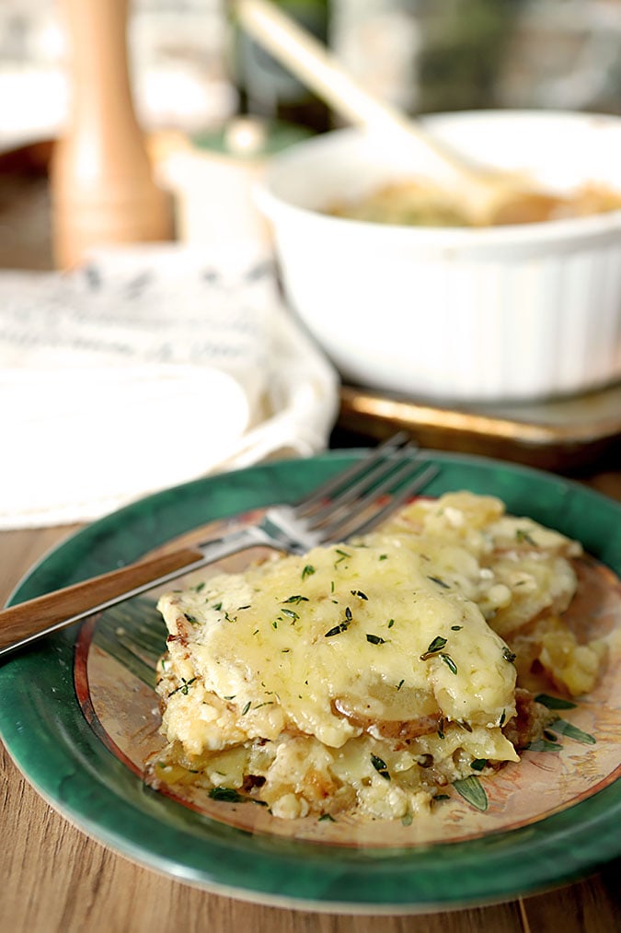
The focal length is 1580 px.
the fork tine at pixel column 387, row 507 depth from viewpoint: 20.1 in
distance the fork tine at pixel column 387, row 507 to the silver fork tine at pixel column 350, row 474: 0.8 in
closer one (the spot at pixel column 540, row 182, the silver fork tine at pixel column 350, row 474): the silver fork tine at pixel column 350, row 474
